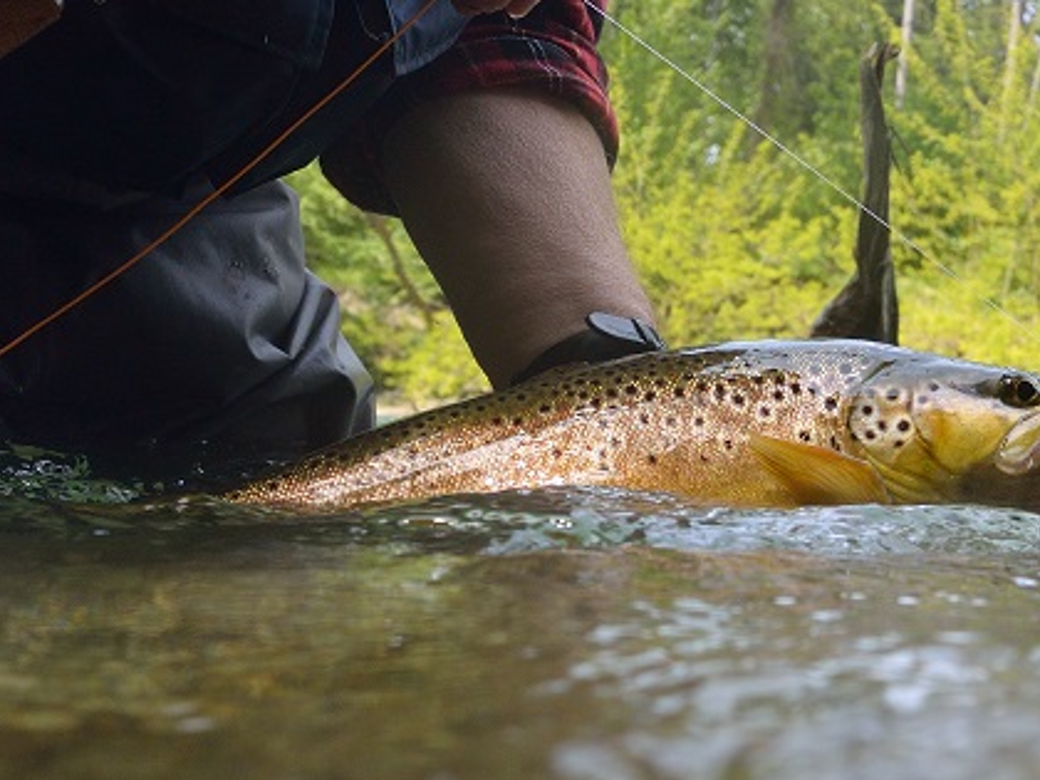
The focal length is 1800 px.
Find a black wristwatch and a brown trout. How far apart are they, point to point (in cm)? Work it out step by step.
Black wristwatch: at (598, 345), depth ≈ 88.2 cm
Brown trout: at (746, 437), depth ≈ 73.5 cm
Offset across the image ≈ 7.4 cm
Depth offset = 88.2 - 73.5 = 14.7 cm
Total distance = √(offset across the image² + depth offset²) = √(7.4² + 14.7²) = 16.5 cm
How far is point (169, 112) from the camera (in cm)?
80.7
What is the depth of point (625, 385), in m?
0.77
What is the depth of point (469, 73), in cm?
94.0
